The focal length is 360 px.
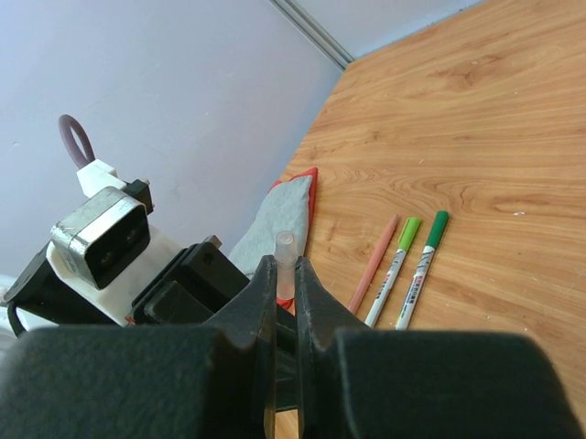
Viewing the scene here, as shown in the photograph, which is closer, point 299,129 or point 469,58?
point 469,58

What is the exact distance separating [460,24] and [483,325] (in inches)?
19.65

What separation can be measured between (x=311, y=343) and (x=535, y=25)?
0.532 meters

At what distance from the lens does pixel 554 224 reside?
0.935 ft

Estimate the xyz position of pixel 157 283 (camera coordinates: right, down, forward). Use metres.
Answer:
(-0.076, 0.038, 0.203)

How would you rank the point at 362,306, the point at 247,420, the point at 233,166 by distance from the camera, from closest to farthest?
the point at 247,420, the point at 362,306, the point at 233,166

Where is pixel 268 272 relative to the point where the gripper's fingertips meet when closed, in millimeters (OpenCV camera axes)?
(-1, -1, -27)

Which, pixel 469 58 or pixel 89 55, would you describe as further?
pixel 89 55

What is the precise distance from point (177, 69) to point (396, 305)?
0.669 meters

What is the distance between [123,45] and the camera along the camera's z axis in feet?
2.347

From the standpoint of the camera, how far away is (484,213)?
34.3cm

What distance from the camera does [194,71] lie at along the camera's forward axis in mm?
778

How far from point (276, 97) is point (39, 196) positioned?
0.547 m

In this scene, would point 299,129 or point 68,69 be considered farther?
point 299,129

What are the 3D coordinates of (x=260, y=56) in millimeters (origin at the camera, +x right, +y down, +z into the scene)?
(-71, -379, 833)

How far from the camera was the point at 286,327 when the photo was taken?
0.689 feet

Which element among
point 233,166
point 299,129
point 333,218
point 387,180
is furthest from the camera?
point 299,129

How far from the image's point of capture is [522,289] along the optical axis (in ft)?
0.913

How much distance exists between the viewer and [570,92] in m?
0.338

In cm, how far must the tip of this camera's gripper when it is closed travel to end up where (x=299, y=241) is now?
41.1

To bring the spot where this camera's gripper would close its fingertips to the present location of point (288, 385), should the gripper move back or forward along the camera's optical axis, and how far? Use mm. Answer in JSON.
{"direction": "forward", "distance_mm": 54}

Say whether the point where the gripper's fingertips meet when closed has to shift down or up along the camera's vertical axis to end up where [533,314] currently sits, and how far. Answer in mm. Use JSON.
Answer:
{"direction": "down", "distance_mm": 53}

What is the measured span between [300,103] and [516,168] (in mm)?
628

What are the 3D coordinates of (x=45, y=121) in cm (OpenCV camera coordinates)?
(-47.2, -18.5, 67.8)

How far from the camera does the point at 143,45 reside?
730mm

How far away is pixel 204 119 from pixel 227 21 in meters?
0.225

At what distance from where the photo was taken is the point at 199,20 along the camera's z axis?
2.518 ft
